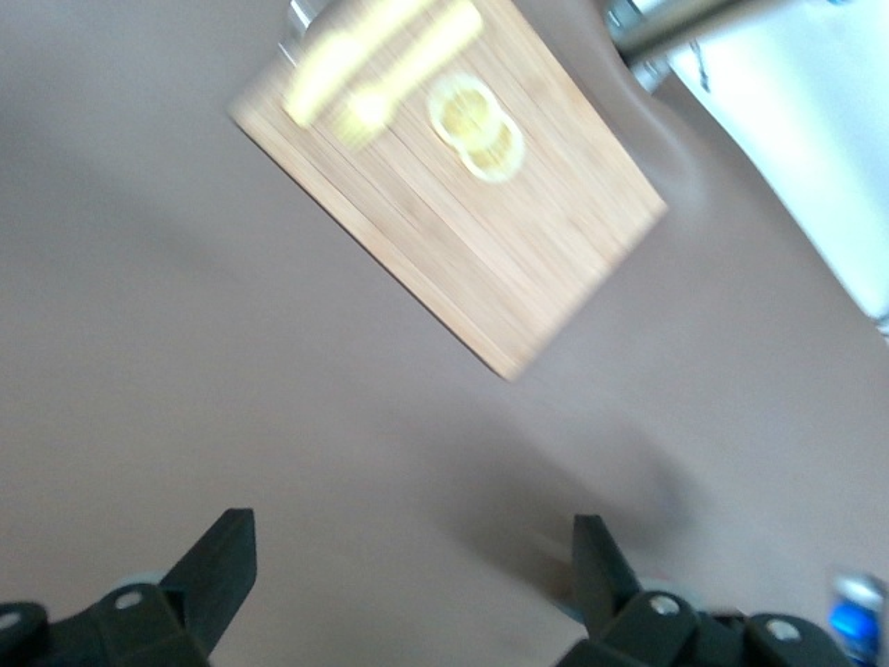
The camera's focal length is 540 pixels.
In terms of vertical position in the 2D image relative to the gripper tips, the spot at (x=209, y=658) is further down.
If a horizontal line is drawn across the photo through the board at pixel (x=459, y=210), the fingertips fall below it.
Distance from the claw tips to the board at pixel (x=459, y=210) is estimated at 36 centimeters.
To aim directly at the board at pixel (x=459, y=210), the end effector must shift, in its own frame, up.
